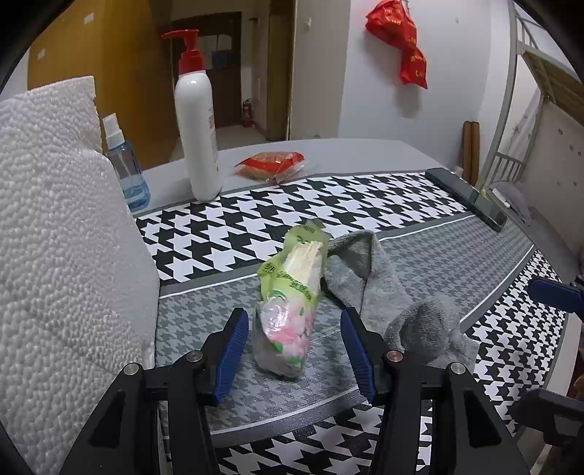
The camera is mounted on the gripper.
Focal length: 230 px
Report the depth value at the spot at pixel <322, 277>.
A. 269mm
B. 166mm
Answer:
B. 166mm
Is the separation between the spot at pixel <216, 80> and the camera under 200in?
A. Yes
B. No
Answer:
A. Yes
